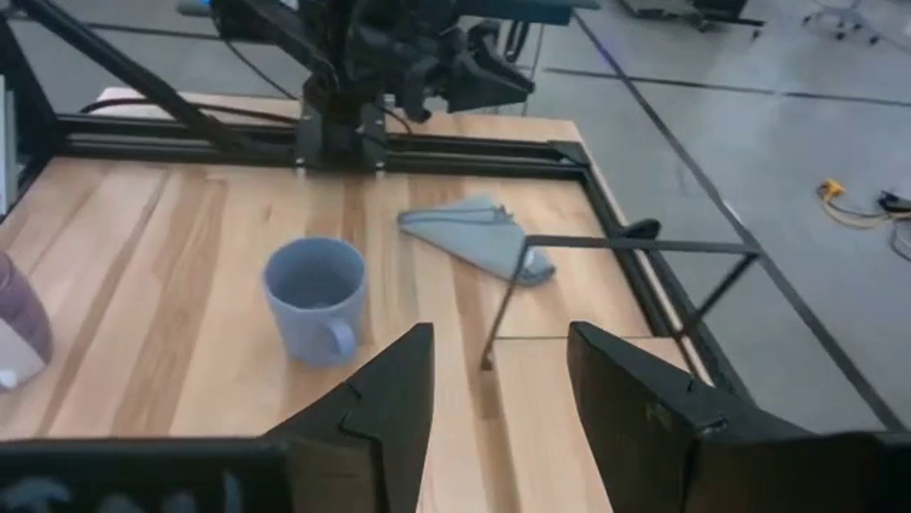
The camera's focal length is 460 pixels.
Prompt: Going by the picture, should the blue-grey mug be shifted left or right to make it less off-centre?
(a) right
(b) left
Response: (a)

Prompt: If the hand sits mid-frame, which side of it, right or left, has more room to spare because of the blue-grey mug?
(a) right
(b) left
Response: (a)

